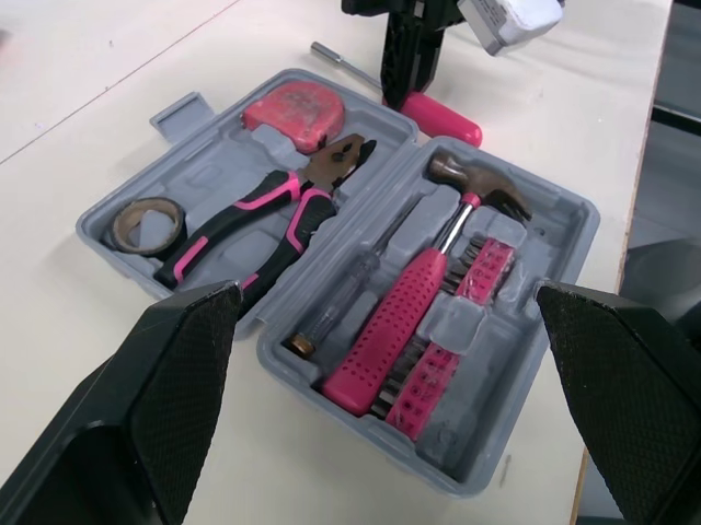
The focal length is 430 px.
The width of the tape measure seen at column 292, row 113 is 61mm.
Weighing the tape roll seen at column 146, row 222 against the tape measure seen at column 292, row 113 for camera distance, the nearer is the tape roll.
